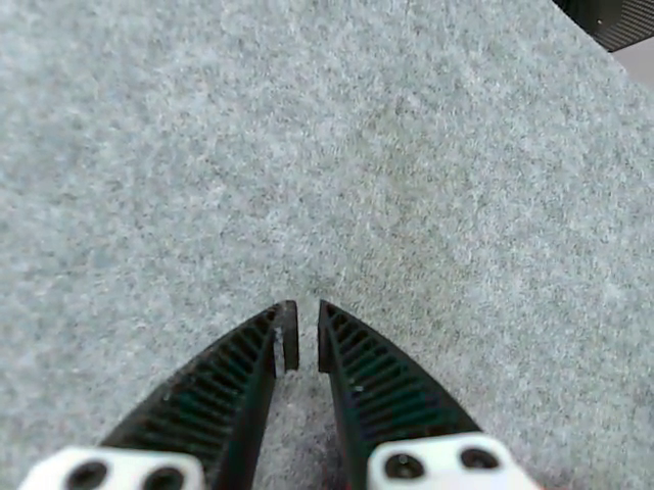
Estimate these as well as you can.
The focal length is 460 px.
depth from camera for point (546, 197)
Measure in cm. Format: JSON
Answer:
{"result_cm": 21.3}
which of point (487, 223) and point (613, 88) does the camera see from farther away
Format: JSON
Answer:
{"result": "point (613, 88)"}
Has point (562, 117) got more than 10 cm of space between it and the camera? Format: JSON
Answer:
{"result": true}
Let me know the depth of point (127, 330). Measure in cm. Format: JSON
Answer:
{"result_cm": 14.0}
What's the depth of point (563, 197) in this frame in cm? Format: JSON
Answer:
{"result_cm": 21.7}
